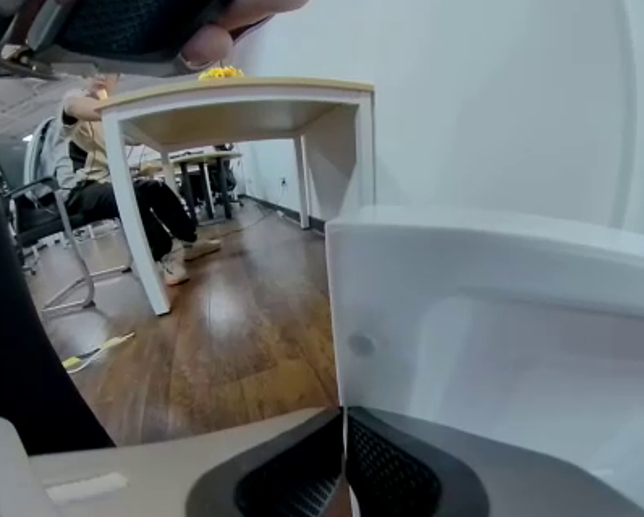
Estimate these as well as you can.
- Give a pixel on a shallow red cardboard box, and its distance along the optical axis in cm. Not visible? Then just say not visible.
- not visible
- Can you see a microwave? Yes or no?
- No
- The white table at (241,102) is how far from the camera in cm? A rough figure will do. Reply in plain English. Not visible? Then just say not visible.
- Close to 73 centimetres.
